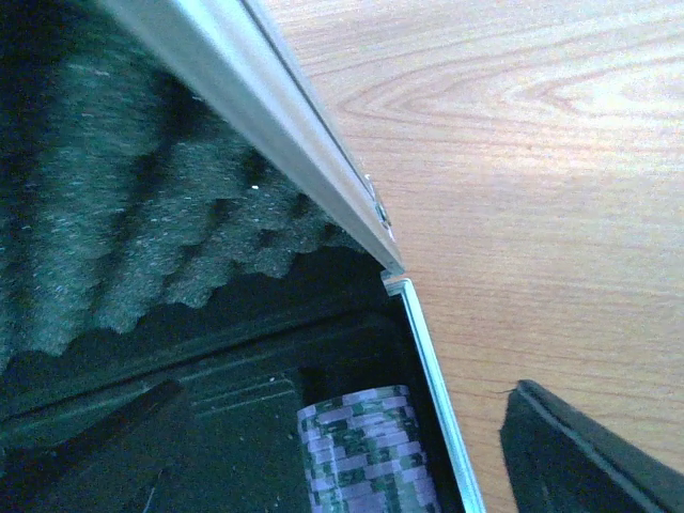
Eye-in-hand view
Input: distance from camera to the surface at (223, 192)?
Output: 9.5 cm
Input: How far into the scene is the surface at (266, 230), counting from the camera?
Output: 12.2 cm
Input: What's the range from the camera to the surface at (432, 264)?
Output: 18.0 cm
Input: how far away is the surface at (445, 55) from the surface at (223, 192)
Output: 17.4 cm
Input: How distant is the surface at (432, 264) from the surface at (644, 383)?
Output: 8.5 cm
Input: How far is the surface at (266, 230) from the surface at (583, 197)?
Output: 13.1 cm
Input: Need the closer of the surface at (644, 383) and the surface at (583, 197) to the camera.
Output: The surface at (644, 383)
